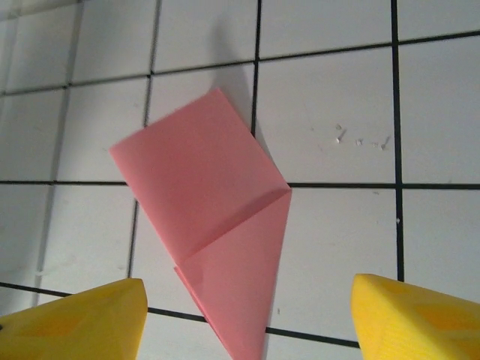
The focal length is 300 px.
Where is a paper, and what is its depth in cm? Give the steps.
Location: (214, 196)
Edge pixels: (170, 116), (271, 299)
Size in pixels = sqrt((271 - 170)**2 + (299 - 116)**2) = 209 px
Actual size ~ 15.4 cm
Distance from the camera = focal length * actual size / size in pixels = 300 * 15.4 / 209 = 22.1 cm
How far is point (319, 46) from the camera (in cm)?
22.1
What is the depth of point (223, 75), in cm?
24.3
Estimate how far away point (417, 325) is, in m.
0.061
